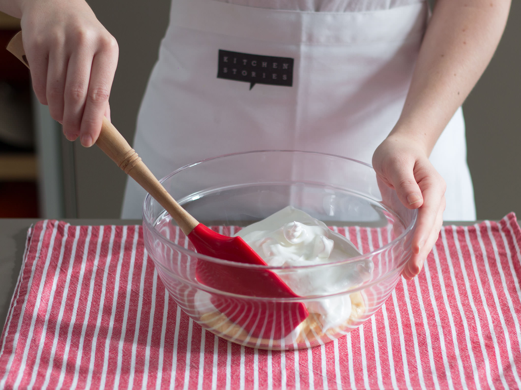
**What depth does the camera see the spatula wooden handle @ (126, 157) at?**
About 69.0cm.

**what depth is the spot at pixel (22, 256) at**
About 81.4cm.

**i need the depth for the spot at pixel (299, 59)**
About 92.8cm.

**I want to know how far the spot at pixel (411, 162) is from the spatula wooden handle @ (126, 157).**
About 27.2cm.

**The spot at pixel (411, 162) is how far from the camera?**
About 75.0cm.

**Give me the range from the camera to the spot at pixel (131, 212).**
About 101.1cm.

